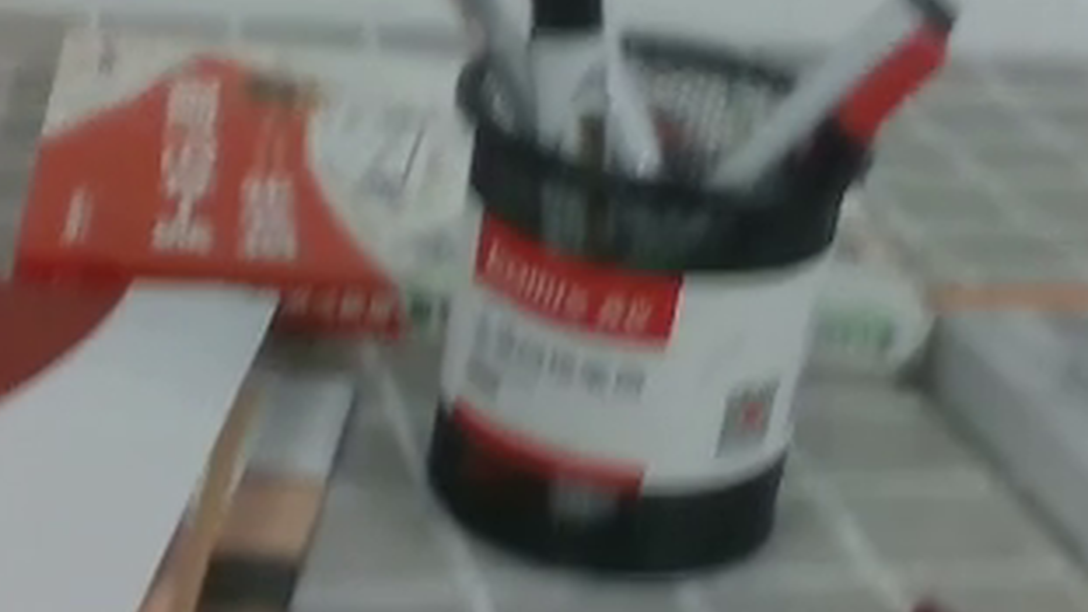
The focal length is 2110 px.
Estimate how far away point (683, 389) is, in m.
0.447
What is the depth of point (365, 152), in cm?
63.1
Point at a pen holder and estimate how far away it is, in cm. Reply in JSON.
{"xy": [631, 316], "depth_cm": 43.9}
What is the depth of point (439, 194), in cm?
61.1
